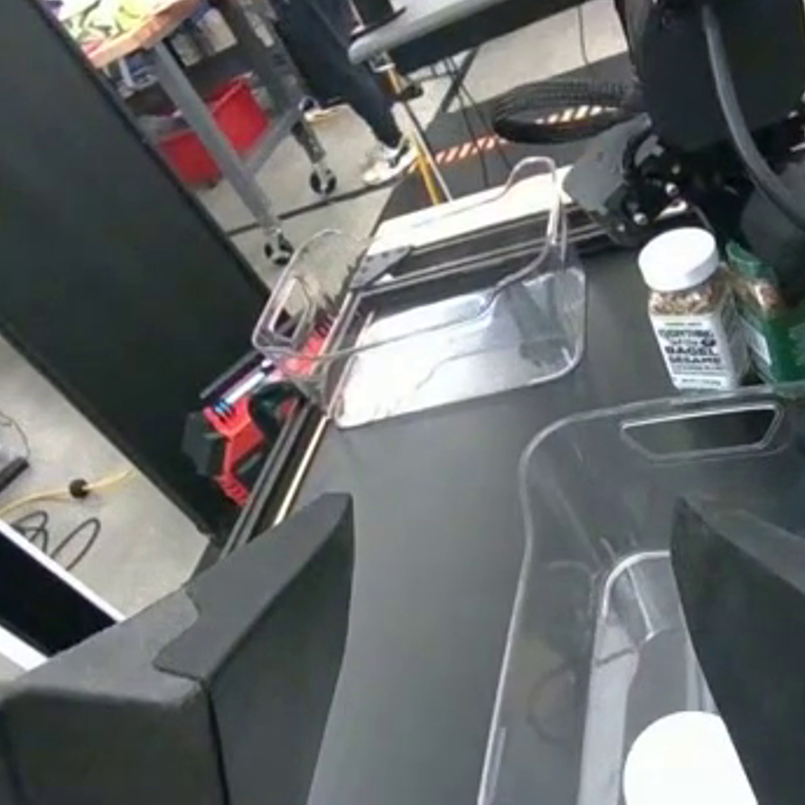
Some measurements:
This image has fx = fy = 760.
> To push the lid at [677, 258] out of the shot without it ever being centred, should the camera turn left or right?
Left.
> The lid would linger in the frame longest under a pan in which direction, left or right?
Right.
